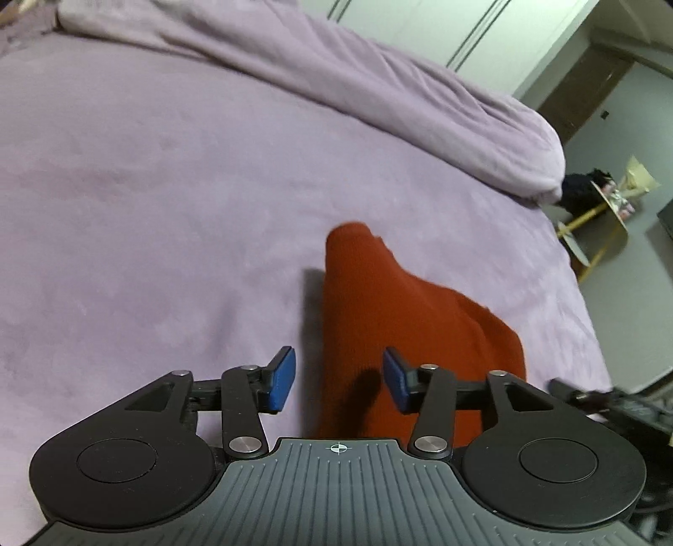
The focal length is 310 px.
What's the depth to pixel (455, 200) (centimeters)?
51.7 centimeters
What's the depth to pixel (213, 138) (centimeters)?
33.4 centimeters
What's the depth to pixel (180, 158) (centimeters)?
28.9 centimeters
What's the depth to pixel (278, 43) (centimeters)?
48.2 centimeters
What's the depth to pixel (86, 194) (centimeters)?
21.0 centimeters
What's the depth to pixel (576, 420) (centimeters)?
5.8 centimeters
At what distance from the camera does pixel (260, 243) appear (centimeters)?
27.4 centimeters
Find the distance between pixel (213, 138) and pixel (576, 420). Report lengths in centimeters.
40.5 centimeters
